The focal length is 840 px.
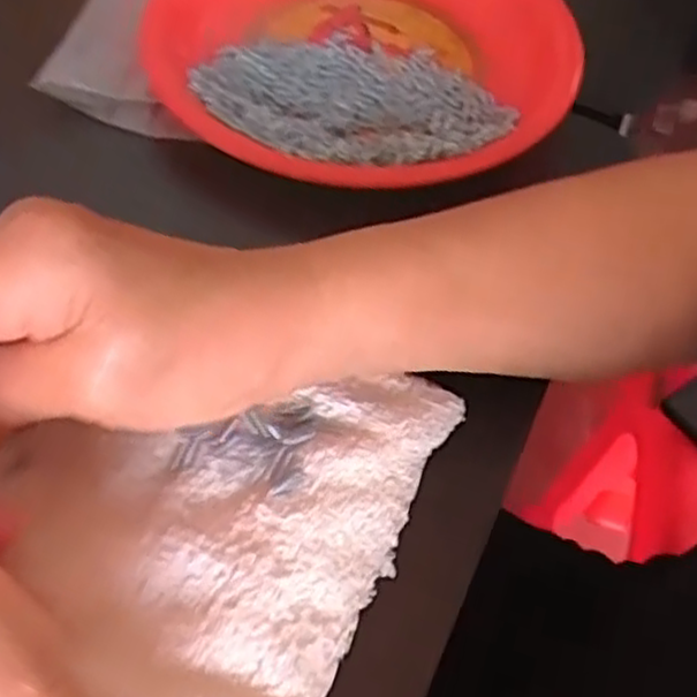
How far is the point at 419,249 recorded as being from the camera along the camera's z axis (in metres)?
0.283

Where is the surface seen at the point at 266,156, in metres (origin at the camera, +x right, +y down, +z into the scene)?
(-0.038, -0.090, 0.388)

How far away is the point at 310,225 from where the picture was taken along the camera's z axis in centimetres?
40.2

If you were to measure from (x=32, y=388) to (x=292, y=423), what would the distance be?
0.317 feet

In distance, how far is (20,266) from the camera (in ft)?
0.707

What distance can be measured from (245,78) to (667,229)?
0.228m

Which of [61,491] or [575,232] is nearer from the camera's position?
[61,491]

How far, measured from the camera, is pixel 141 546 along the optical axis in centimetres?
26.8

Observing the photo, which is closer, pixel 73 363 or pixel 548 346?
pixel 73 363

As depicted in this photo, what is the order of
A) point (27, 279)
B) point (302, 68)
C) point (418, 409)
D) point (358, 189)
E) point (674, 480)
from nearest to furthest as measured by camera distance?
1. point (27, 279)
2. point (418, 409)
3. point (358, 189)
4. point (302, 68)
5. point (674, 480)

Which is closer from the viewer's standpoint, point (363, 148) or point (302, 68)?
point (363, 148)

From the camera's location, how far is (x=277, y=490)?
0.280 m

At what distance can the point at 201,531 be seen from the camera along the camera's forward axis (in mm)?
272

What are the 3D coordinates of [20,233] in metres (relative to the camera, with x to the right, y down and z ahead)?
(-0.085, -0.030, 0.217)

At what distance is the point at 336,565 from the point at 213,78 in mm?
266

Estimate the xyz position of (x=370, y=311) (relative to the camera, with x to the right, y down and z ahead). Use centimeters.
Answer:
(0.7, -1.1, 25.9)

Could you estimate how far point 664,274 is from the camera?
319 mm

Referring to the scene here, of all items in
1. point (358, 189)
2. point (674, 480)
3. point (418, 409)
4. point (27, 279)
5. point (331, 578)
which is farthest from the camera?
point (674, 480)

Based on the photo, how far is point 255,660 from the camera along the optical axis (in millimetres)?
248

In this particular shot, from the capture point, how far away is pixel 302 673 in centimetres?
25.0

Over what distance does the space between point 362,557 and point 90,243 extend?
0.132 metres

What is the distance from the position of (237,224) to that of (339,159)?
2.37 inches

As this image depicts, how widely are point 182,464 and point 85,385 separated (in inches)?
2.81
